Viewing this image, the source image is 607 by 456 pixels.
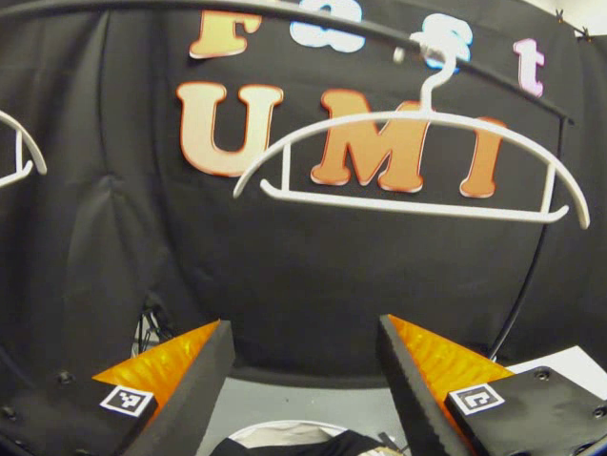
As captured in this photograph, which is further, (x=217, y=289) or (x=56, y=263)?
(x=217, y=289)

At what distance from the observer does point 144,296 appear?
112.8 cm

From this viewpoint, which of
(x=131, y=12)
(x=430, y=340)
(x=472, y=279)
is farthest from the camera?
(x=472, y=279)

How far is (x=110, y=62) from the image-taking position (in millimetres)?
751

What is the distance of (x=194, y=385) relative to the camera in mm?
96

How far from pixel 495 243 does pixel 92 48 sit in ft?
5.60

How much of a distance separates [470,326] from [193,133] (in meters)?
1.46

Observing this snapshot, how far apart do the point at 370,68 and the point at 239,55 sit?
41.3 centimetres

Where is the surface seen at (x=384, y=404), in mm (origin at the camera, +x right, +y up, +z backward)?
(400, -1042, -1272)

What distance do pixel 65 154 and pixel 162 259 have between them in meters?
0.59

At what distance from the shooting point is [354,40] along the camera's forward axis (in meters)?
0.76

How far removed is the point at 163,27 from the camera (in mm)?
735

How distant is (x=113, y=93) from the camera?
2.651ft

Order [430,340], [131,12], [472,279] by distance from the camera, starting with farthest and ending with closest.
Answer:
[472,279], [131,12], [430,340]

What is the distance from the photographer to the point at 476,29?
713 millimetres

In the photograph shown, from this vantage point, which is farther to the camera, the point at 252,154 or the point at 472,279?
the point at 472,279

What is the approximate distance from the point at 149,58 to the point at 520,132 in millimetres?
1373

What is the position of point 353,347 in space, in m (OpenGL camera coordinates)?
(0.214, -0.607, -1.245)

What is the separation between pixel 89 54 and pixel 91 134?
1.077ft

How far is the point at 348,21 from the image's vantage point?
0.19 m

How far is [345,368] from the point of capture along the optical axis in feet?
4.31

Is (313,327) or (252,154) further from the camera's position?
(313,327)

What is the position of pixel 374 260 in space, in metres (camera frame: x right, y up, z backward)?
(0.247, -0.136, -1.050)
